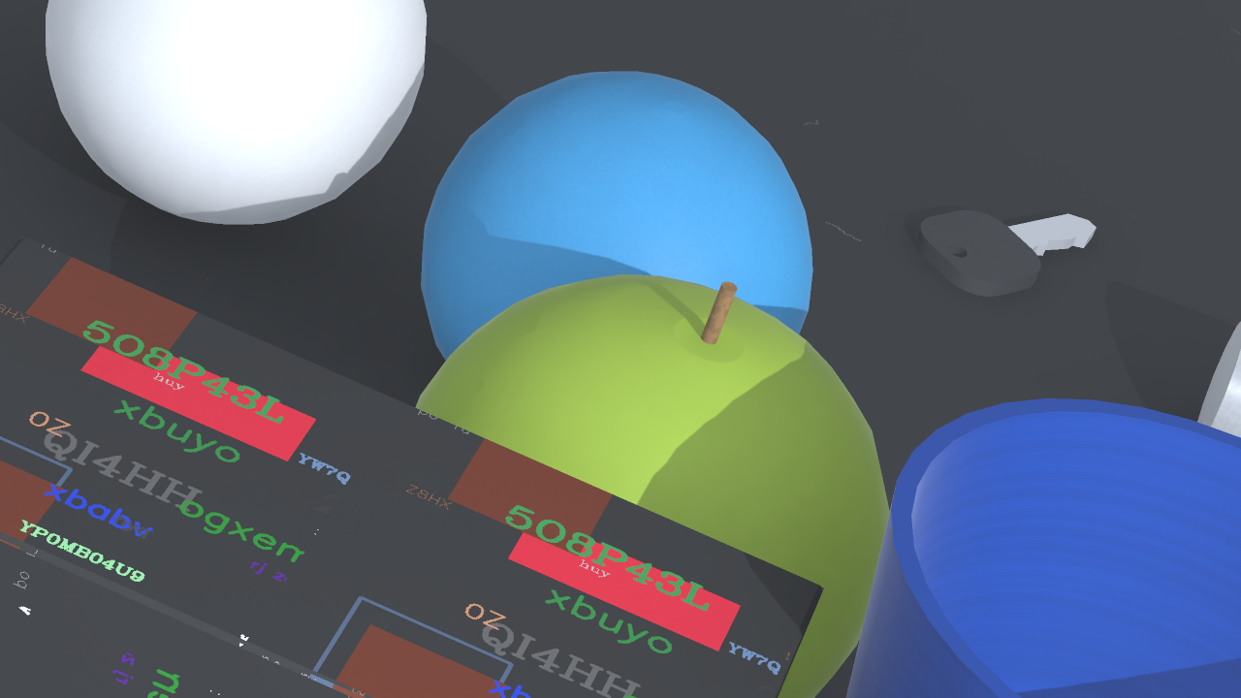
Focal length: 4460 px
Between the key @ (995, 248) and point (552, 649), what's the distance? A rough figure will do.
Answer:
Measured point to point, the key @ (995, 248) and point (552, 649) are 28 cm apart.
Tell me the distance between point (887, 485) and point (995, 254). A rough figure will do.
Answer:
The estimated distance from point (995, 254) to point (887, 485) is 8 cm.
Is the key @ (995, 248) nearer to the camera than point (836, 689), or the other way round?
Answer:
In the depth comparison of point (836, 689) and the key @ (995, 248), the closer one is point (836, 689).
Find the distance between point (262, 593) and the camera. A rough figure will do.
Answer:
In this image, the depth of point (262, 593) is roughly 60 cm.
How far away does point (887, 485) sit from the point where this was shot? A rough figure will do.
Answer:
In this image, the depth of point (887, 485) is roughly 79 cm.
Please identify which of point (995, 254) and point (552, 649) is nearest the camera.
Answer:
Looking at point (995, 254) and point (552, 649), what sits nearer the lens is point (552, 649).
depth from camera for point (601, 264)
A rough figure will do.
Answer:
The distance between the lens and point (601, 264) is 73 cm.
need distance point (836, 689) to point (601, 264)
A rough figure will do.
Answer:
The estimated distance from point (601, 264) to point (836, 689) is 8 cm.
